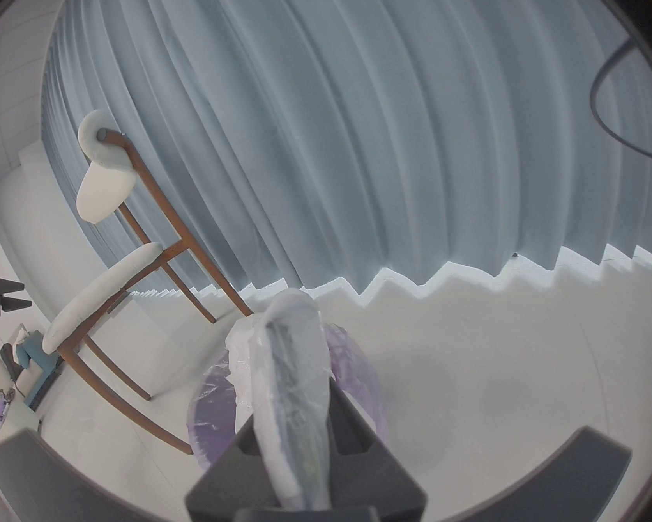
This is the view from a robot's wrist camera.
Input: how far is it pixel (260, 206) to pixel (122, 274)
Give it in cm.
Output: My estimate is 40.2 centimeters.
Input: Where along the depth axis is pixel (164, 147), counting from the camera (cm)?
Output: That's 54.3 centimeters.
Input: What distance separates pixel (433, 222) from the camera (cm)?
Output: Depth: 49.2 centimeters.
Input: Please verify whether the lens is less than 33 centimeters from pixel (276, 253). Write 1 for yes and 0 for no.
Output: 0
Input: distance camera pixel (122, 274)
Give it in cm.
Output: Pixel (122, 274) sits about 27.9 centimeters away.
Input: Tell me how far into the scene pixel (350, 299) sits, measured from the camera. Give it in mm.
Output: About 647 millimeters.
